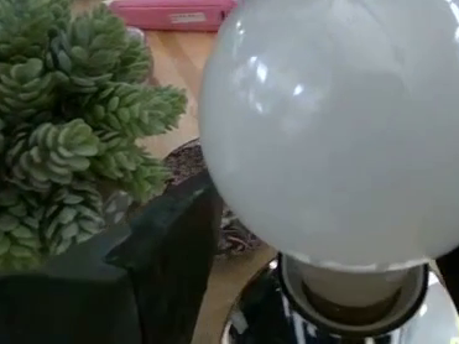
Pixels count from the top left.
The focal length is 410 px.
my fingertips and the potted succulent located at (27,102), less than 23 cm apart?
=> Yes.
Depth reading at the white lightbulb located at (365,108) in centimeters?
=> 5.5 cm.
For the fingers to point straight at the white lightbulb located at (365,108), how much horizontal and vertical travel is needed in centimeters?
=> Right by 0.0 cm, up by 3.8 cm.
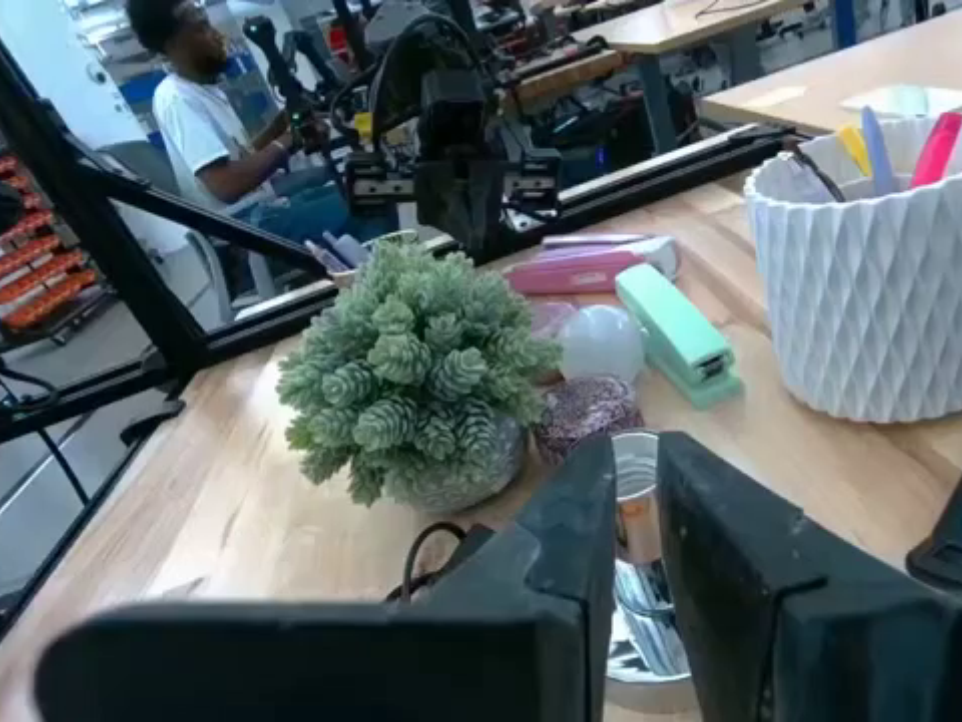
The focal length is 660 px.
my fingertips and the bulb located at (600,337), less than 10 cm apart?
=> No.
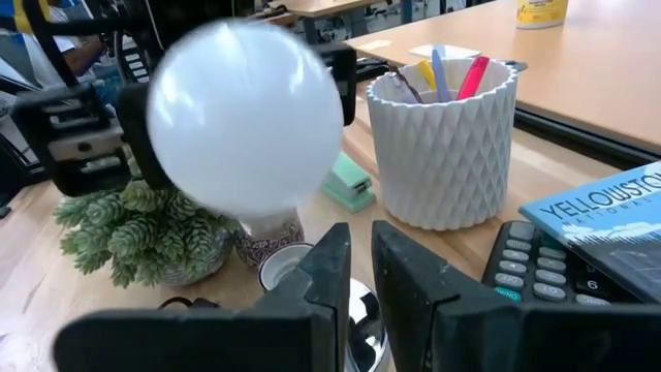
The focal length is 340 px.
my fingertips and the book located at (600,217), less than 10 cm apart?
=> No.
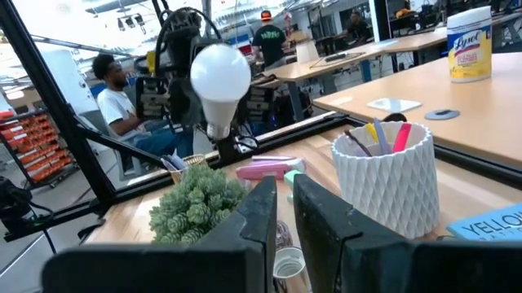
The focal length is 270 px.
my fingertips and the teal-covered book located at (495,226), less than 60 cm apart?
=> Yes.
